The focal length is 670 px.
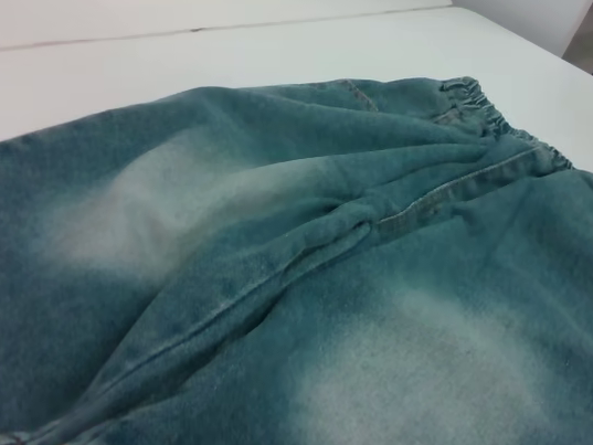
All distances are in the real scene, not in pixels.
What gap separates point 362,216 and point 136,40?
0.270 metres

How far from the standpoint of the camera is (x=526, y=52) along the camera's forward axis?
2.660 feet

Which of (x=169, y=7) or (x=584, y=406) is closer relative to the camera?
(x=584, y=406)

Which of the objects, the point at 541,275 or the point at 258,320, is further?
the point at 541,275

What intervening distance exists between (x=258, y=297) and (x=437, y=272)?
0.400ft

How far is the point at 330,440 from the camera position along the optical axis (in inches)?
10.33

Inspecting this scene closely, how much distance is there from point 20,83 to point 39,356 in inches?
8.74

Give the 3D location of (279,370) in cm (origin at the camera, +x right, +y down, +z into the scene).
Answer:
(-0.7, 6.0, 27.3)

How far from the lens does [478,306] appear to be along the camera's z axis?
0.353 metres

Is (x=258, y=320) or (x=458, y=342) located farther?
(x=458, y=342)

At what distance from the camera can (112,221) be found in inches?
12.34

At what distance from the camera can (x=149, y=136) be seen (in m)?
0.387

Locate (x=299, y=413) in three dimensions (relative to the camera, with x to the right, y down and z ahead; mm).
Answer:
(1, 76, 266)

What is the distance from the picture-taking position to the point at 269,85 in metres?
0.523

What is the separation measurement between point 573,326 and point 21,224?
0.285m

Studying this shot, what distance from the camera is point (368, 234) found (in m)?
0.340

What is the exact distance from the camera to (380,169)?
41.3cm

